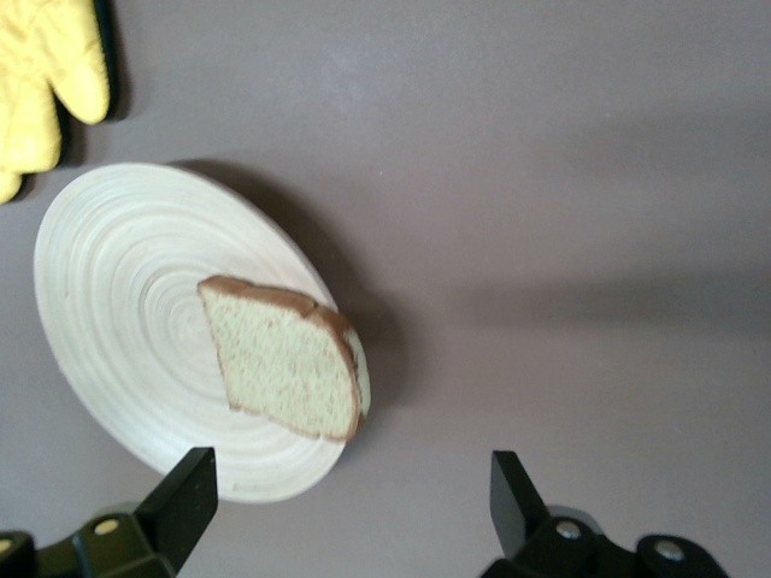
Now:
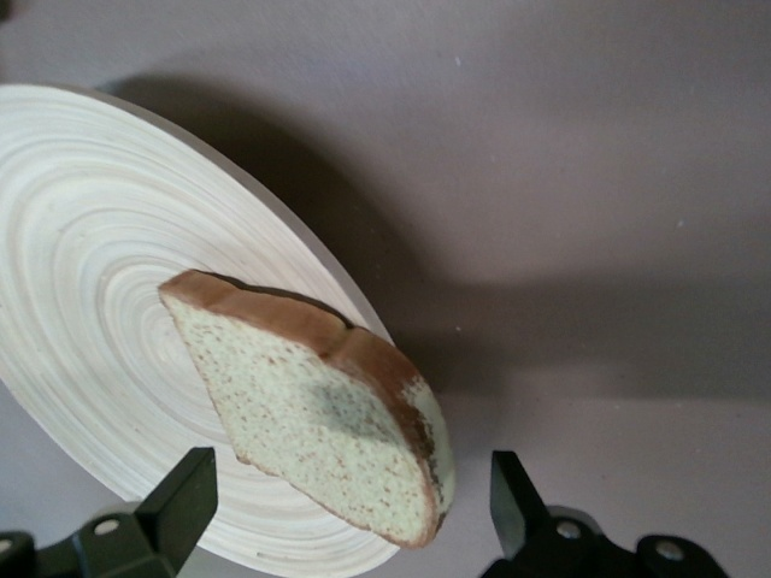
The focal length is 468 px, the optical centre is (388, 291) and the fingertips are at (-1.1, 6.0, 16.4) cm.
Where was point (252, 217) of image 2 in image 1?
[261, 239]
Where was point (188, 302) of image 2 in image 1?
[219, 291]
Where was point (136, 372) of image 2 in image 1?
[158, 350]
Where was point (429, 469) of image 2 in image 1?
[355, 378]
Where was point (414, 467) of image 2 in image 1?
[347, 377]
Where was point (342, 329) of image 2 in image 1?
[313, 305]
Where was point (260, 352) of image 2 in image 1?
[264, 319]
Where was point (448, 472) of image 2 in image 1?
[366, 385]
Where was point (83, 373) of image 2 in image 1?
[117, 352]
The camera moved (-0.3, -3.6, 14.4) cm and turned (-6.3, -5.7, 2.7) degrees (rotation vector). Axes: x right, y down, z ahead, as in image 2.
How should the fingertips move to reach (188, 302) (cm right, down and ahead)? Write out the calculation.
Same point in image 1: (219, 291)
Lens distortion: small
Corrected for the turn = (219, 291) rotated by (6.3, 5.7, -2.7) degrees = (268, 247)
Shift in x = 268 - 188 = 80 px
Pixels from centre = 268 - 388 = -120 px
Depth = (focal length * move right - pixels from centre * move ahead) / shift = (468 * (-0.3) - (-120) * 14.4) / 80 = (-140.4 - (-1728)) / 80 = 1587.6 / 80 = 19.8 cm
Right of the camera = (x - centre x) * depth / focal length = (188 - 388) * 19.8 / 468 = -8.5 cm
Down from the camera = (y - centre y) * depth / focal length = (302 - 291) * 19.8 / 468 = 0.5 cm
Offset = (right, down, depth) - fingertips = (-8.5, 0.5, 19.8) - (-1.1, 6.0, 16.4) = (-7.4, -5.5, 3.4) cm
Would closing now pinch that exact spot? no
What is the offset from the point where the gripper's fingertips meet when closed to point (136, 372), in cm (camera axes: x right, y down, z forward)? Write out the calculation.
Same point in image 1: (158, 350)
Lens distortion: small
Corrected for the turn = (158, 350) rotated by (6.3, 5.7, -2.7) degrees = (217, 306)
Shift in x = 217 - 136 = 81 px
Pixels from centre = 217 - 388 = -171 px
Depth = (focal length * move right - pixels from centre * move ahead) / shift = (468 * (-0.3) - (-171) * 14.4) / 81 = (-140.4 - (-2462.4)) / 81 = 2322 / 81 = 28.7 cm
Right of the camera = (x - centre x) * depth / focal length = (136 - 388) * 28.7 / 468 = -15.5 cm
Down from the camera = (y - centre y) * depth / focal length = (372 - 291) * 28.7 / 468 = 5.0 cm
Offset = (right, down, depth) - fingertips = (-15.5, 5.0, 28.7) - (-1.1, 6.0, 16.4) = (-14.4, -1.0, 12.3) cm
Would closing now pinch that exact spot? no
